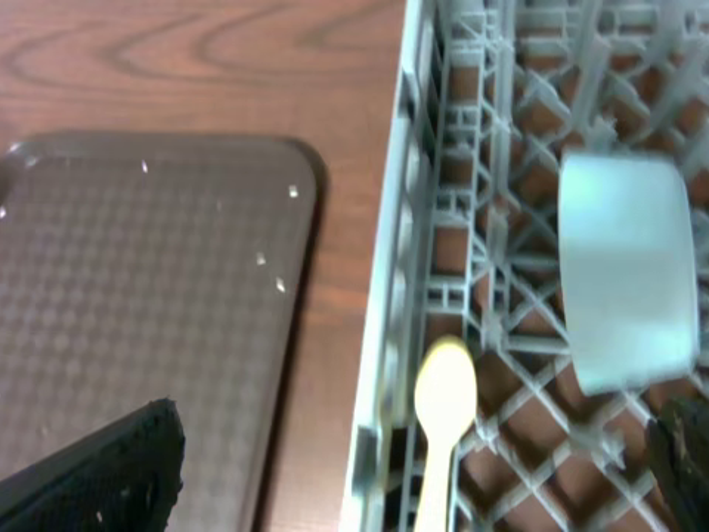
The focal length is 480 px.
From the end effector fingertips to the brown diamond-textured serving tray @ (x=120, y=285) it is 34.9cm.
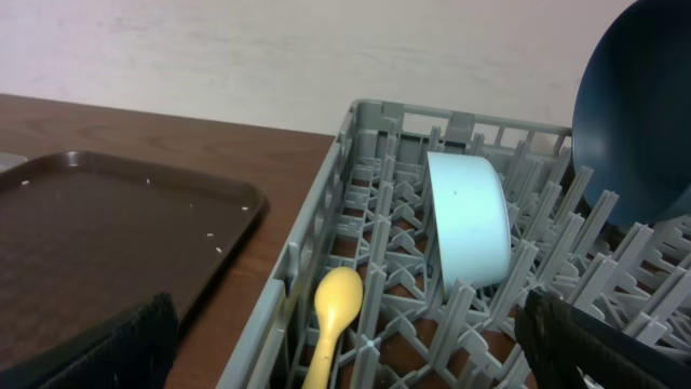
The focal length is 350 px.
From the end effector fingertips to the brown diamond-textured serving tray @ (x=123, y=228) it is 34.3cm.
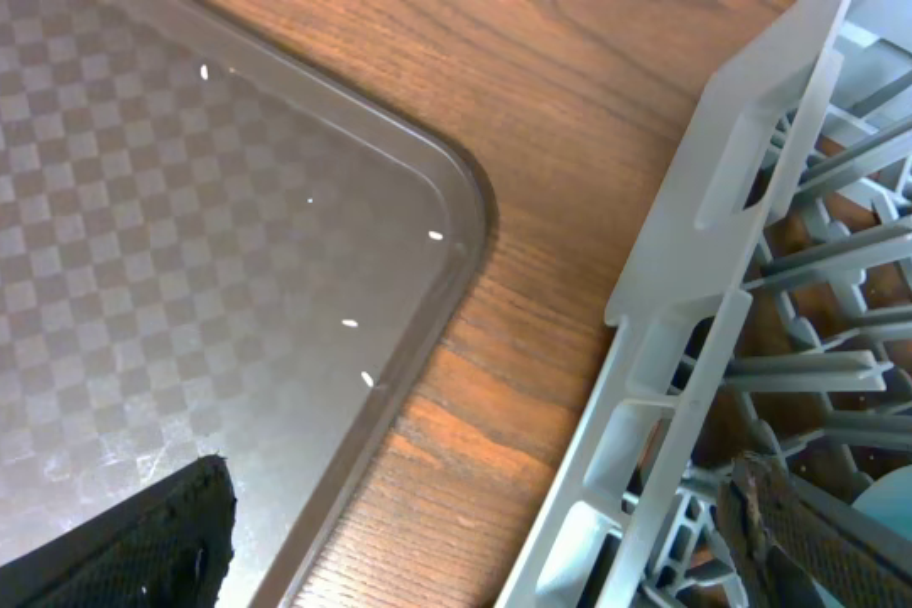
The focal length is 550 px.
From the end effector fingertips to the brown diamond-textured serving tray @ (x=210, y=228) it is 20.6cm.
